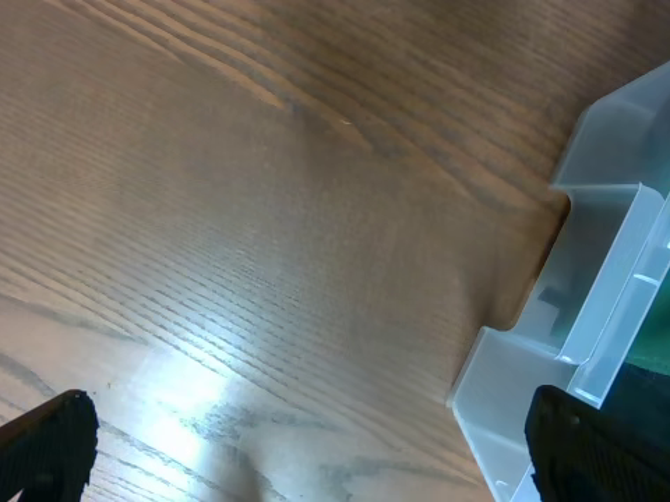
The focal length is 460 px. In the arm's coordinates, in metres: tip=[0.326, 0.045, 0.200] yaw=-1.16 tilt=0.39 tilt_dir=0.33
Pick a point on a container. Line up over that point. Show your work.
Container: pixel (656, 131)
Where the gripper would land: (289, 280)
Offset right in the image ≈ 0.197 m
Offset up in the image ≈ 0.090 m
Image right, in the arm's axes = (cos(yaw), sin(yaw)) = (cos(-1.16), sin(-1.16)) = (0.399, -0.917)
Image up, in the arm's axes = (-sin(yaw), cos(yaw)) = (0.917, 0.399)
Move = offset right × image right + offset up × image up = 0.197 × (0.399, -0.917) + 0.090 × (0.917, 0.399) = (0.161, -0.145) m
Target = tip + move = (0.326, 0.045) + (0.161, -0.145) = (0.487, -0.100) m
Distance to move = √(0.161² + (-0.145)²) = 0.217 m
Lined up already (within 0.02 m)? 0.217 ≥ 0.02, so no
